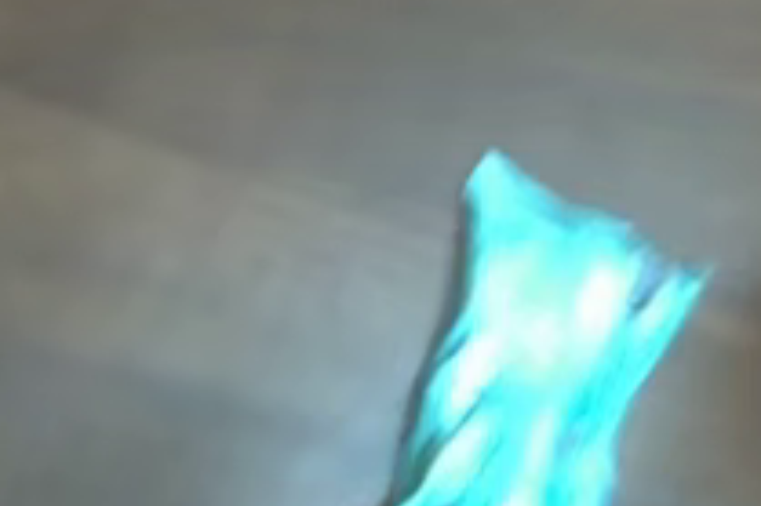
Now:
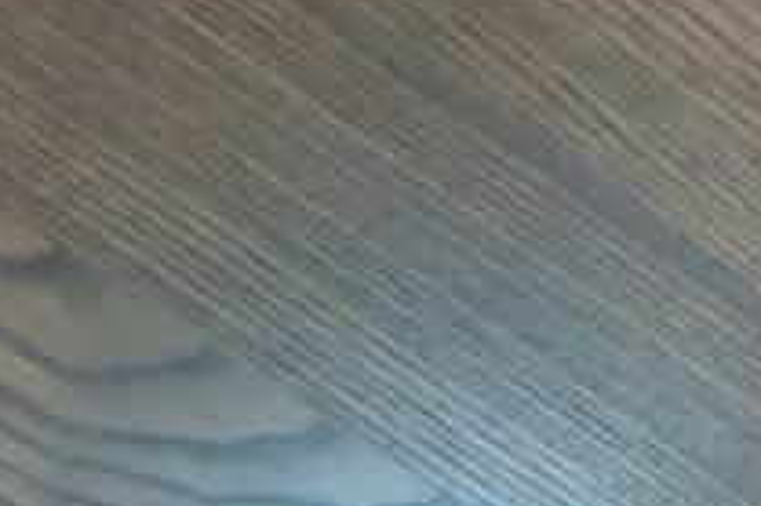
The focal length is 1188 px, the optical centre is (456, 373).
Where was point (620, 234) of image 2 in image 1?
[221, 429]
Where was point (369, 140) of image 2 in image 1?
out of view
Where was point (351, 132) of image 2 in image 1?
out of view
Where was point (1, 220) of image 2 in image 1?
out of view
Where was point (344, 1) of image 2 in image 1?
out of view
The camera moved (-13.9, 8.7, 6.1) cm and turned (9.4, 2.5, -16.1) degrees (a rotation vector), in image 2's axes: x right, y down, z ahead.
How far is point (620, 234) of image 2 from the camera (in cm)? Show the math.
Same point in image 1: (221, 429)
Lens distortion: small
With the camera's turn undone = (221, 429) rotated by (-9.4, -2.5, 16.1) degrees = (129, 549)
Shift in x = 129 - 620 = -491 px
Pixels from centre = 129 - 456 = -327 px
Depth = (focal length × move right - pixels from centre × move ahead) / shift = (1188 × (-13.9) - (-327) × 6.1) / (-491) = (-16513.2 - (-1994.7)) / (-491) = -14518.5 / (-491) = 29.6 cm
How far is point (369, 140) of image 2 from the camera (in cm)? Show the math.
Same point in image 1: out of view, so can't triangulate
Estimated depth ≈ 28.1 cm
